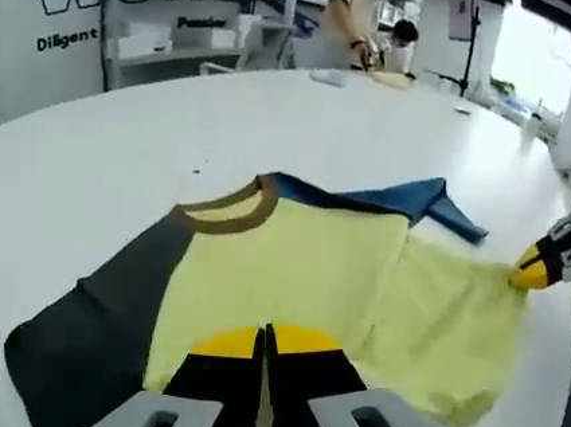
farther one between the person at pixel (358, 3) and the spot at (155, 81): the spot at (155, 81)
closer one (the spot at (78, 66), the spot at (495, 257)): the spot at (495, 257)
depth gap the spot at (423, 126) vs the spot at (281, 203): 396mm
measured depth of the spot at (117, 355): 171mm
